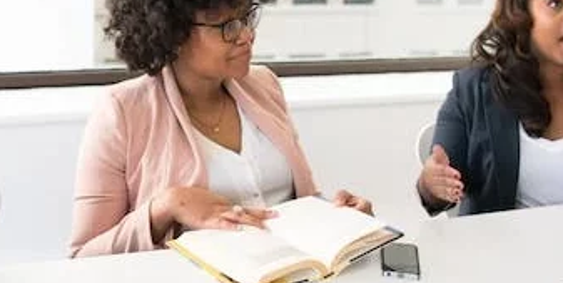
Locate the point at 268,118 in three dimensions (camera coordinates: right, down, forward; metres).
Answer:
(-0.03, -0.05, 2.13)

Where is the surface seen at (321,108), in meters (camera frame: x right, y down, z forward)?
(0.14, -0.12, 3.39)

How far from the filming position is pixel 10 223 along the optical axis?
289 cm

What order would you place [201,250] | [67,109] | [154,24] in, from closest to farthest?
1. [201,250]
2. [154,24]
3. [67,109]

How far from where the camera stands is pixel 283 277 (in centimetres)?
160

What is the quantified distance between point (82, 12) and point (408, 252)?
1981mm

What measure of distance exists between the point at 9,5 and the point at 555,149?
1.93 metres

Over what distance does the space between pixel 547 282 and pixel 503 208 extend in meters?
0.54

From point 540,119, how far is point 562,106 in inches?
4.2

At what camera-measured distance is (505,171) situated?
2225 millimetres

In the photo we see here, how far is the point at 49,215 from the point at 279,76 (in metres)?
1.16

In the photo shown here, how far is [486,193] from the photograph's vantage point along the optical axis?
225 cm

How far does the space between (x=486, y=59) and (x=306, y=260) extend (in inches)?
35.6

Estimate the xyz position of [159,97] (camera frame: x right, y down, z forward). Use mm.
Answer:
(-261, -93, 1995)

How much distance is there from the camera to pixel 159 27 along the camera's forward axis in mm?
1967

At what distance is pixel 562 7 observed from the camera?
222 centimetres

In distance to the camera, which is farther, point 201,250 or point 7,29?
point 7,29

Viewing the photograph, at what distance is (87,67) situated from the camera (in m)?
3.35

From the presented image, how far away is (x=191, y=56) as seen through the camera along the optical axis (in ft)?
6.64

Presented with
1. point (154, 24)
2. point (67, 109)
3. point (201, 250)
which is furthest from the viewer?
point (67, 109)

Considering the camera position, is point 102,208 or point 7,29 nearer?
point 102,208

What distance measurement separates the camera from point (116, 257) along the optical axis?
167 cm

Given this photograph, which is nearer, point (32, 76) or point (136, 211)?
point (136, 211)
